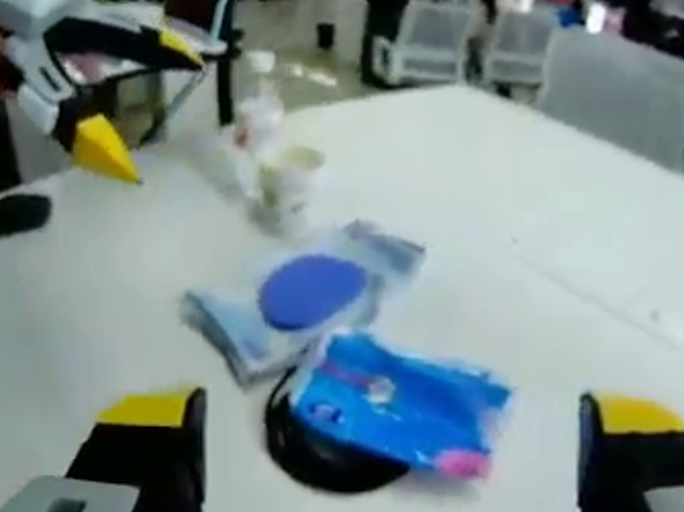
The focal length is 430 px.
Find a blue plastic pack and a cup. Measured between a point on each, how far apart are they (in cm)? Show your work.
Blue plastic pack: pixel (413, 411), depth ≈ 26.2 cm
Cup: pixel (290, 172), depth ≈ 43.2 cm
Offset across the image ≈ 20.4 cm
Depth offset = 43.2 - 26.2 = 17.0 cm
Total distance = √(offset across the image² + depth offset²) = √(20.4² + 17.0²) = 26.6 cm
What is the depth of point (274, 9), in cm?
478.9
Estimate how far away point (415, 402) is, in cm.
26.5
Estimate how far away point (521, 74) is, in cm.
281.1
